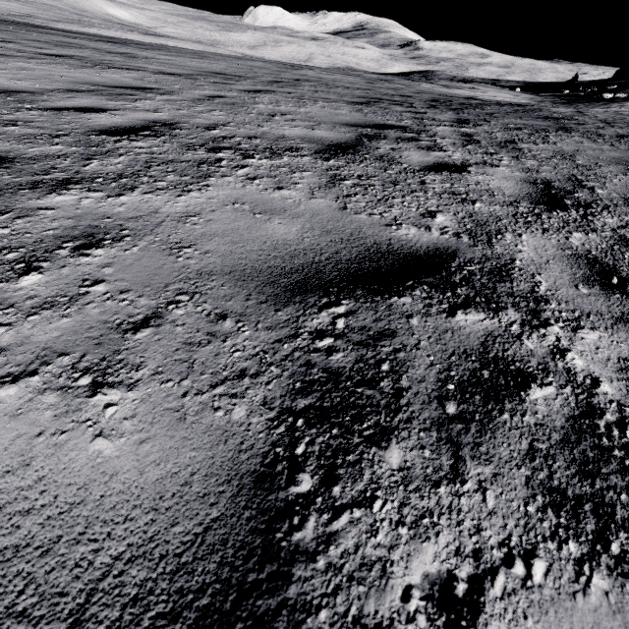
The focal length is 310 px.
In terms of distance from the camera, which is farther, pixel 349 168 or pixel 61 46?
pixel 61 46

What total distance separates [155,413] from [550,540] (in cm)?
111

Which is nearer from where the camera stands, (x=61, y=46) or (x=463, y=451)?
(x=463, y=451)

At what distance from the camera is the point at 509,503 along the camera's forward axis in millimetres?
851

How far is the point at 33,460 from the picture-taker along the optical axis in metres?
0.80

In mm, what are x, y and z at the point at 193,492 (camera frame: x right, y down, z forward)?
(-303, 445, 785)

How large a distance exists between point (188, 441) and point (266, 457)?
0.74 ft

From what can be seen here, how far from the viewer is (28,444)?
0.83 metres

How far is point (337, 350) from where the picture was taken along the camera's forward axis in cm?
120

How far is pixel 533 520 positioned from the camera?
2.71 feet

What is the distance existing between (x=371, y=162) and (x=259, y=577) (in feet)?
11.1

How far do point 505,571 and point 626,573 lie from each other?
308mm

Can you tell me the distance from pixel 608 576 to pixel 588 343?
97 centimetres

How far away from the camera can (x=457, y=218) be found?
233cm

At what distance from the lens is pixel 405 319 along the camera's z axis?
4.53 feet

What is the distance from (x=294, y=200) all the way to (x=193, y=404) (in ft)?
5.56

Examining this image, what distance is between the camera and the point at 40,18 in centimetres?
4972

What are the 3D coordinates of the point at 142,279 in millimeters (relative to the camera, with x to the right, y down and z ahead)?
(-760, -155, 1394)

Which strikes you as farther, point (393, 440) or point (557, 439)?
point (557, 439)

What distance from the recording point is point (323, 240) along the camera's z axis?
1851 mm

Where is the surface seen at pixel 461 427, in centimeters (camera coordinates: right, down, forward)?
(47, 36, 101)

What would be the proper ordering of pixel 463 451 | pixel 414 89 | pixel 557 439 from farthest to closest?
pixel 414 89
pixel 557 439
pixel 463 451

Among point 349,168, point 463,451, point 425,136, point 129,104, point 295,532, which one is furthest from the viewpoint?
point 425,136
